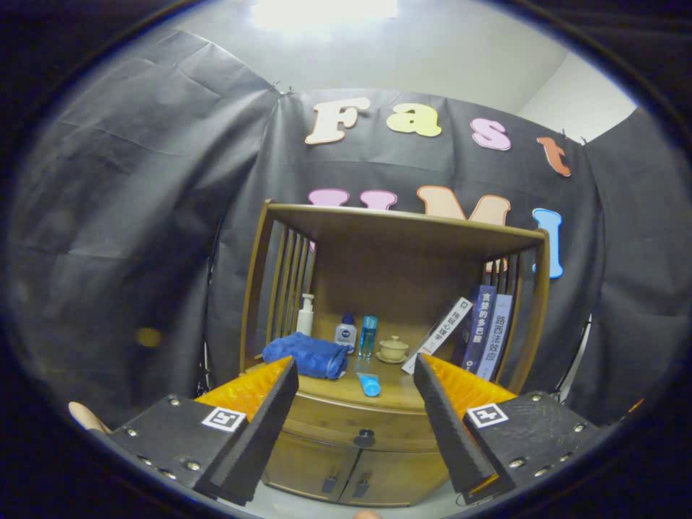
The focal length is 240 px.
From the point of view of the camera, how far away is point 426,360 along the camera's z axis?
131mm

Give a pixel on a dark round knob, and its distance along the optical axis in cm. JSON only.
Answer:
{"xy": [364, 437], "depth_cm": 28.1}

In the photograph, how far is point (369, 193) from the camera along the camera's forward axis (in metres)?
0.81

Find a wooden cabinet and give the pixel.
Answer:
[396, 245]

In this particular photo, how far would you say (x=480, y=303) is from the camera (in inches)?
16.44

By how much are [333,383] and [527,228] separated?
84.4 cm

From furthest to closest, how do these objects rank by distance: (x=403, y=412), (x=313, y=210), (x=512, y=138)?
1. (x=512, y=138)
2. (x=313, y=210)
3. (x=403, y=412)

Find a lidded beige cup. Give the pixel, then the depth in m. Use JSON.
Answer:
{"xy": [393, 349], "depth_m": 0.556}

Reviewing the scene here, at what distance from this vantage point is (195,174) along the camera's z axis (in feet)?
2.08

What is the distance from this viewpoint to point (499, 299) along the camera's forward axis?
0.38 meters

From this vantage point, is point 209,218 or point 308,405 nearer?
point 308,405

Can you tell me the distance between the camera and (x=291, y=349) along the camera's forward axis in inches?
17.69

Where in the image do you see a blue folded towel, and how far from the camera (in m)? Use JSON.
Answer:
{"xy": [308, 355], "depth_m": 0.437}

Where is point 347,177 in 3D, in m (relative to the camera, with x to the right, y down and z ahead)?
(0.001, -0.358, 0.851)

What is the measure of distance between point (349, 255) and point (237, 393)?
2.150 feet

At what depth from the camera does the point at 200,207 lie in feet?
2.22

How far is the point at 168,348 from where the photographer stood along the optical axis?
22.21 inches

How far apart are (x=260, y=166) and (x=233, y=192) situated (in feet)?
0.60

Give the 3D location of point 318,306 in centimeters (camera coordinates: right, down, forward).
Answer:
(-8.6, 16.9, 72.5)

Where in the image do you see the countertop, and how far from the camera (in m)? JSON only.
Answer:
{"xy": [396, 393], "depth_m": 0.387}

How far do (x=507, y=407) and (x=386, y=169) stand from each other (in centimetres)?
90.0

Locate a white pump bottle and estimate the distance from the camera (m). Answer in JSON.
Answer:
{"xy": [305, 314], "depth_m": 0.628}
